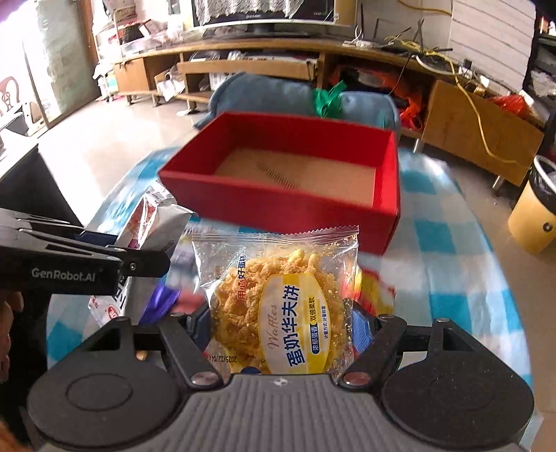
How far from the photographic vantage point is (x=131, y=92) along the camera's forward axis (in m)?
1.32

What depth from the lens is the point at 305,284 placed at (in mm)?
124

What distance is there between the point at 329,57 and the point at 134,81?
126.8 centimetres

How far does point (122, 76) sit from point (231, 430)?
1.96 metres

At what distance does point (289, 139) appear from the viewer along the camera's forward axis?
0.40m

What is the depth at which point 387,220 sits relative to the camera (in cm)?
23.4

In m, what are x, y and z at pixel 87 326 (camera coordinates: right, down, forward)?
(-0.243, 0.106, 0.247)

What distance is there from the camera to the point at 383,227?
24.3 centimetres

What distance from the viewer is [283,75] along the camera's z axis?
79.8cm

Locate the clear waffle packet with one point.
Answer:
[278,306]

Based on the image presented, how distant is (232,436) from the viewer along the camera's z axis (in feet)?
0.12

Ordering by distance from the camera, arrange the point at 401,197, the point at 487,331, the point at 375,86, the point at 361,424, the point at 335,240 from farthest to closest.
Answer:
the point at 375,86 > the point at 401,197 > the point at 487,331 > the point at 335,240 > the point at 361,424

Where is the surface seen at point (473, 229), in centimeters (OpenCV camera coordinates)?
(27.2, -1.7, 29.0)

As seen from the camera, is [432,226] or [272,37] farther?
[272,37]

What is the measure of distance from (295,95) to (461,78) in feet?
2.02

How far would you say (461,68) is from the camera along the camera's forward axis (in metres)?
0.60

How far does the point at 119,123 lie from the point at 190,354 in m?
1.76
